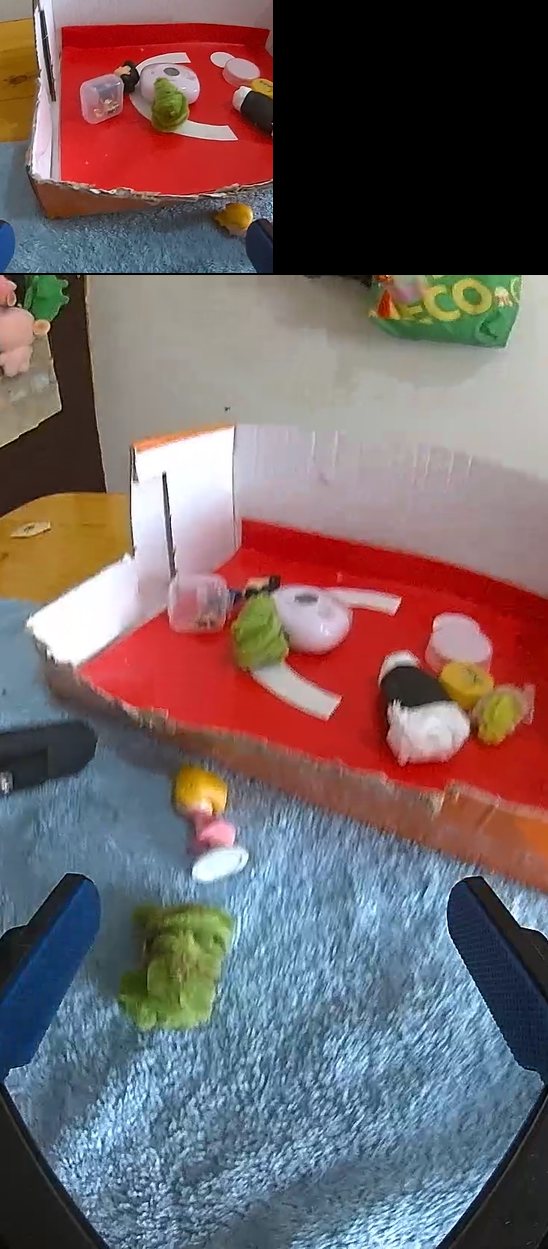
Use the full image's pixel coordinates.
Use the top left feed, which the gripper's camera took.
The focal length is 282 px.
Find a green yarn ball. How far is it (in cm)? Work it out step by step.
Pixel: (168, 110)
Opposite edges: (165, 132), (174, 84)
Span in the image = √((174 - 165)² + (132 - 84)²) = 49 px
Real span ≈ 3.7 cm
Distance = focal length · real span / span in the image = 282 · 3.7 / 49 = 21.3 cm
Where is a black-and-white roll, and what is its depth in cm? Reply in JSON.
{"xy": [267, 114], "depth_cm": 21.2}
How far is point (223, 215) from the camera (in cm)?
16.0
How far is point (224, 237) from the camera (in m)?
0.16
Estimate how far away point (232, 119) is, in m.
0.23
